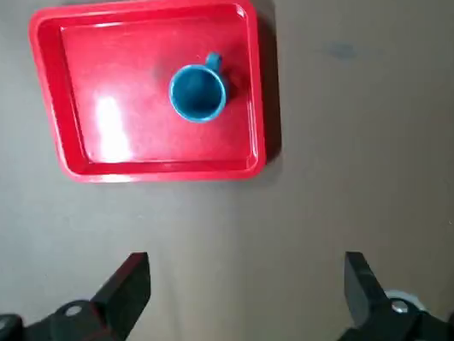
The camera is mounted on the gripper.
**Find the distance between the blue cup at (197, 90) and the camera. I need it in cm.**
Maybe 49.1 centimetres.

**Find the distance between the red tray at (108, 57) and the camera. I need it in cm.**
Maybe 50.1 centimetres.

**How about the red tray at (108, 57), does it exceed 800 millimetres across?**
nope

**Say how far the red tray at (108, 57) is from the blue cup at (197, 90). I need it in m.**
approx 0.148 metres

